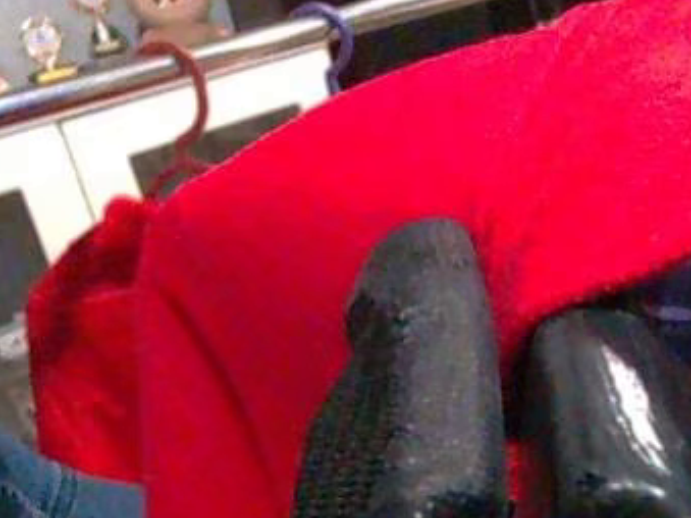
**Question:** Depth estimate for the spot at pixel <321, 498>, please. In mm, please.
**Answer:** 64 millimeters, roughly.

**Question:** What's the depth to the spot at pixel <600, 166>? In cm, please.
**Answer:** About 7 centimeters from the camera.

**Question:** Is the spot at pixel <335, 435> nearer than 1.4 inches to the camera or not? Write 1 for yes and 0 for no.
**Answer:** 0

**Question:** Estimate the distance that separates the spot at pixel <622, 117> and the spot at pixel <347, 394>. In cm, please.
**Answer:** 4 centimeters

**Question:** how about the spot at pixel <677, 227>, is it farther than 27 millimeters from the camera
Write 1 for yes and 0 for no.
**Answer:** 1

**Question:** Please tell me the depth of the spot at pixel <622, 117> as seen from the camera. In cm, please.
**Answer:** 7 centimeters from the camera.

